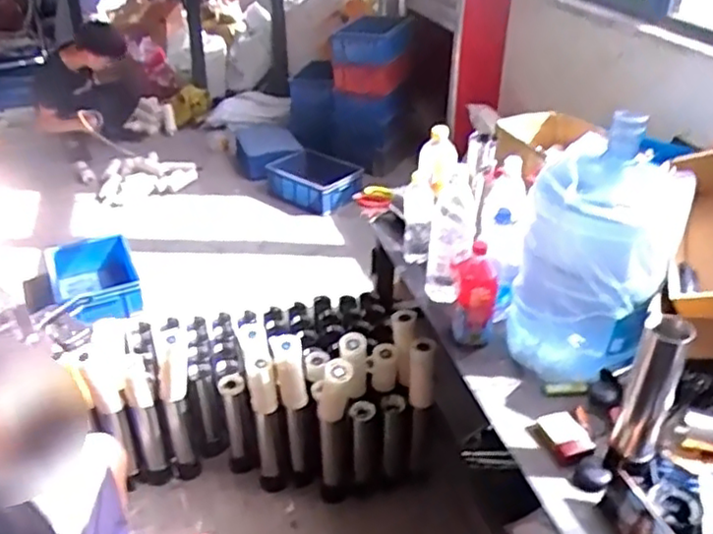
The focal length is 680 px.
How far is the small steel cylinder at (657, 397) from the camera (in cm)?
102.9
